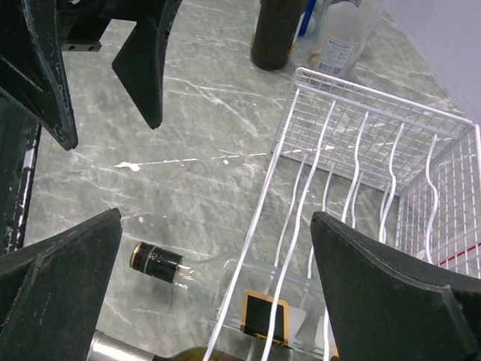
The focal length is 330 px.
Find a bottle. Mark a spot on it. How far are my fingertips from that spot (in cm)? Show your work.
Where the fingertips would meet: at (214, 220), depth: about 14.9 cm
Bottle: at (350, 18), depth: about 50.8 cm
Ahead = object depth - fingertip depth = 50.8 - 14.9 = 35.9 cm
Right of the fingertips: about 20.0 cm
Down from the fingertips: about -27.0 cm
Distance = sqrt(ahead^2 + right^2 + down^2) = sqrt(35.9^2 + 20.0^2 + (-27.0)^2) = 49.2 cm
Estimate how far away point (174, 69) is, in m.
0.562
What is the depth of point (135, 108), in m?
0.504
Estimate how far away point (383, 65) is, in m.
0.633
